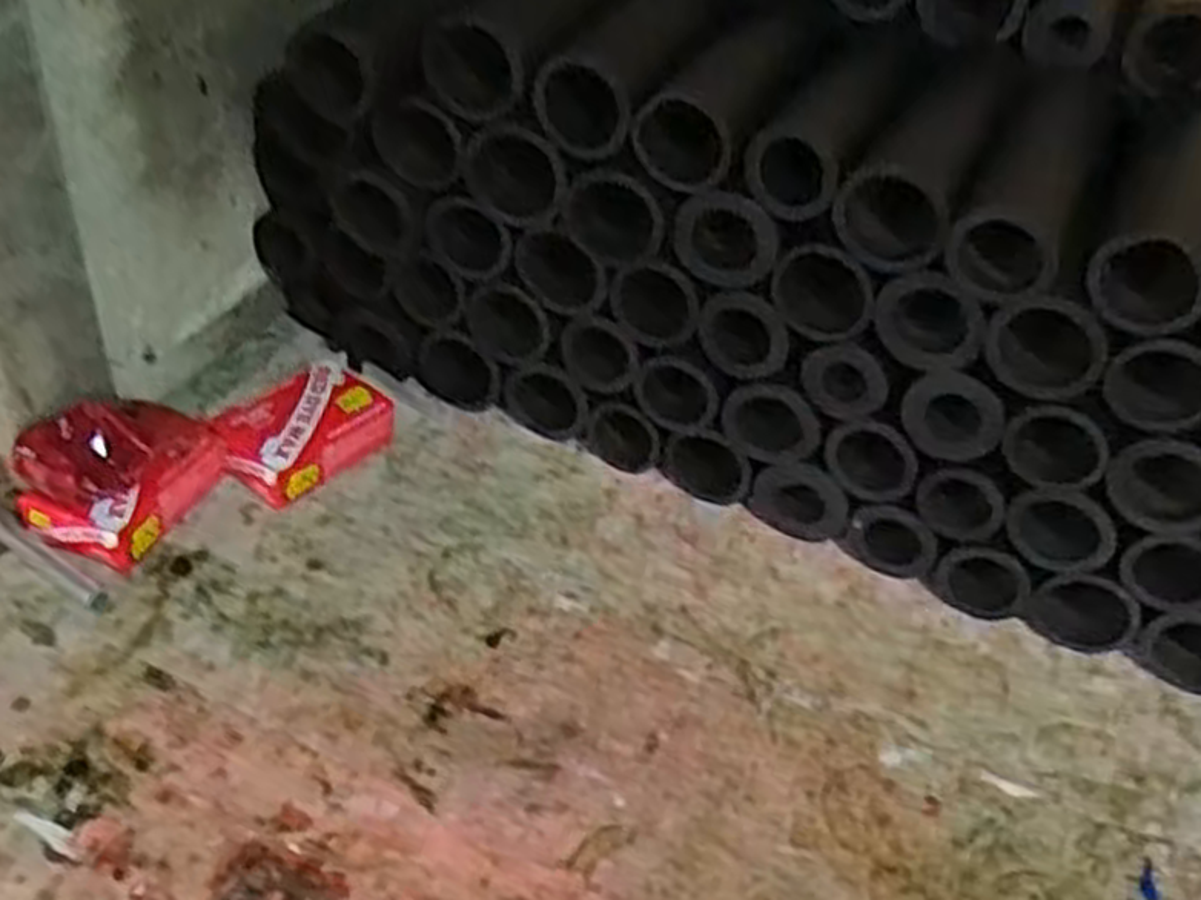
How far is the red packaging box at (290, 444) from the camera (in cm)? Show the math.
Opposite edges: (228, 471), (383, 392)
Physical size ≈ 10.1 cm
Size in the image = sqrt((383 - 228)^2 + (471 - 392)^2) = 174 px
Focal length ≈ 1230 px
Depth = focal length * physical size / size in the image = 1230 * 10.1 / 174 = 71.4 cm
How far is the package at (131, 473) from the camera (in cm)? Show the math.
Opposite edges: (11, 468), (226, 468)
Physical size ≈ 11.5 cm
Size in the image = 226 - 11 = 215 px
Depth = focal length * physical size / size in the image = 1230 * 11.5 / 215 = 65.8 cm
